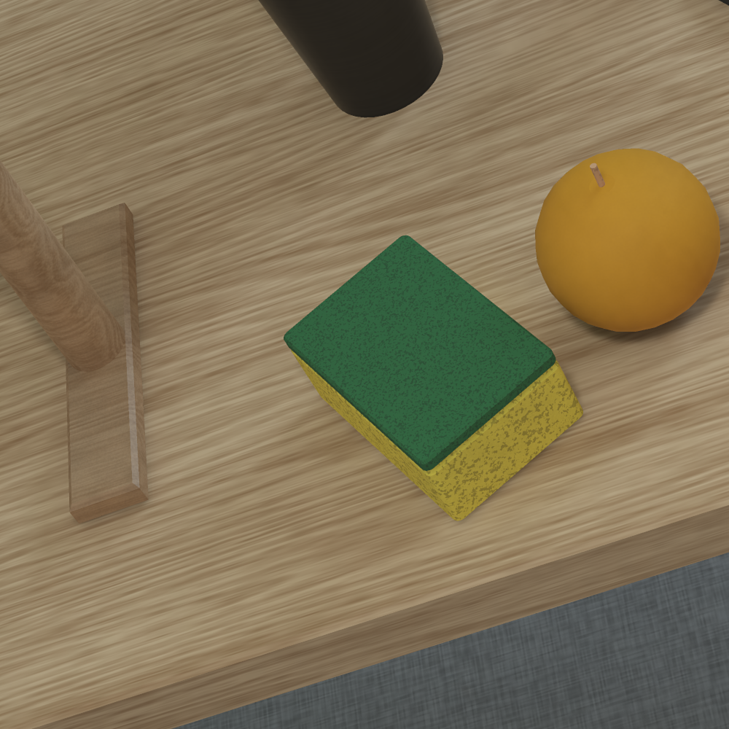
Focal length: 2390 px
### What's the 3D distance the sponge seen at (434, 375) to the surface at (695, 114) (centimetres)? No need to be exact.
17 cm.

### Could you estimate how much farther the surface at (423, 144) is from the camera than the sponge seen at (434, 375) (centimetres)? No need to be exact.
14 cm.

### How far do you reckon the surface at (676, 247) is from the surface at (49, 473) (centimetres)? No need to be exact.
28 cm.

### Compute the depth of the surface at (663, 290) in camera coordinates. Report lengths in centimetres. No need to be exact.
85 cm.

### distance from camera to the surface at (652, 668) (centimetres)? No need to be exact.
164 cm.

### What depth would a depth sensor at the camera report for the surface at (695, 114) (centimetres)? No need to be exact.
94 cm.

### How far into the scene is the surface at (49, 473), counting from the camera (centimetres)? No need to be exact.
96 cm.

